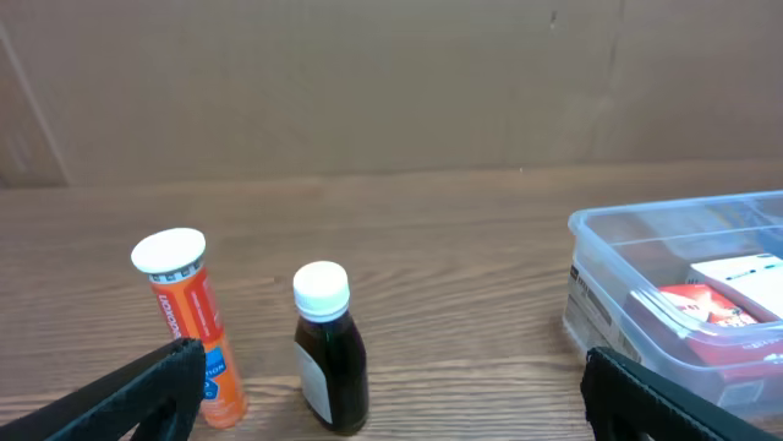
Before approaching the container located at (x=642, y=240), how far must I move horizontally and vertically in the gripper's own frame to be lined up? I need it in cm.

It's 20.1 centimetres right and 8.1 centimetres down in the gripper's frame.

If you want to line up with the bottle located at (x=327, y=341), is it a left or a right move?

Going by the photo, left.

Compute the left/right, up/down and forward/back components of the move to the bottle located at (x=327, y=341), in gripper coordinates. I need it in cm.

Measured from the fingertips in the gripper's own frame, the bottle located at (x=327, y=341) lies 3.6 centimetres left, 8.3 centimetres down and 9.7 centimetres forward.

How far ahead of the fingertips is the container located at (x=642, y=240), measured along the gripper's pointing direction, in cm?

20.8 centimetres from the fingertips.

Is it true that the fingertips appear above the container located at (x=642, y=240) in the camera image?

No.

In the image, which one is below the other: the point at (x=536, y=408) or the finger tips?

The point at (x=536, y=408) appears below the finger tips in the image.

